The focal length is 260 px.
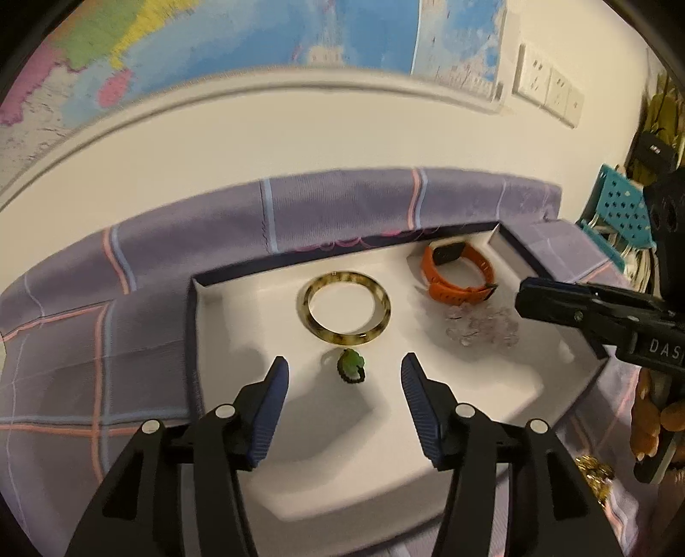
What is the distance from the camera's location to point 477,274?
0.732 ft

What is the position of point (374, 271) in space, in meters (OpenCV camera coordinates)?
(0.025, -0.021, 0.212)

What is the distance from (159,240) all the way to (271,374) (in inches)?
7.78

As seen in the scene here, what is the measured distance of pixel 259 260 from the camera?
179 mm

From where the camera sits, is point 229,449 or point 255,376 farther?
point 255,376

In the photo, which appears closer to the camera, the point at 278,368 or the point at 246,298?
the point at 278,368

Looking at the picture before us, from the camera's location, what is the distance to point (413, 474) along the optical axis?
118 mm

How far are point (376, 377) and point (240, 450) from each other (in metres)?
0.106

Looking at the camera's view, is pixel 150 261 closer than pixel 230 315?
No

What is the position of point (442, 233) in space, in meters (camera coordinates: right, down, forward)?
(0.090, -0.057, 0.222)

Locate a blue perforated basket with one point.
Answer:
(620, 210)

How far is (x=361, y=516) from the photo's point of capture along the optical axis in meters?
0.102

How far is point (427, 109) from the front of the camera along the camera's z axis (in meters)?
0.228

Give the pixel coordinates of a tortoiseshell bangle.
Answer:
[342, 341]

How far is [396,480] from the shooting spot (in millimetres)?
116

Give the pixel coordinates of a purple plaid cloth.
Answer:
(86, 342)

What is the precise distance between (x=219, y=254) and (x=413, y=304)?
0.614 ft

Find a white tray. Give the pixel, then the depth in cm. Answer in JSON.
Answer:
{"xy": [240, 308], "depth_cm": 18.1}

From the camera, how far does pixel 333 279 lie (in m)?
0.200

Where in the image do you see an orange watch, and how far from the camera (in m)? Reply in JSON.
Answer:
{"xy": [459, 291], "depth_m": 0.185}

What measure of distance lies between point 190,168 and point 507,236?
1.067 feet

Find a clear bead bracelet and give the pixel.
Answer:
(483, 328)

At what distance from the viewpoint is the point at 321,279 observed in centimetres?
19.5
